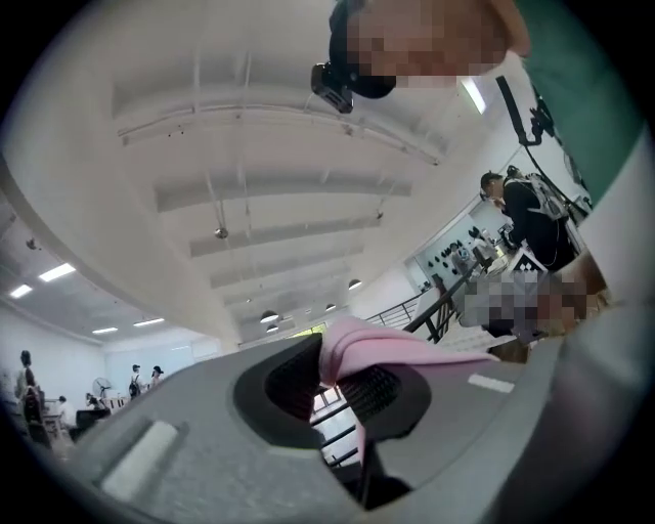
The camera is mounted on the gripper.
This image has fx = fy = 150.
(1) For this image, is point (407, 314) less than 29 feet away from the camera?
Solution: Yep
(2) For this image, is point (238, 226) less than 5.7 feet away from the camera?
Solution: Nope
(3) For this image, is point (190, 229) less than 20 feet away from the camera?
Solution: Yep
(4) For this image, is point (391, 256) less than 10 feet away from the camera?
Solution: Nope
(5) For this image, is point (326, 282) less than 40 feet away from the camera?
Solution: Yep
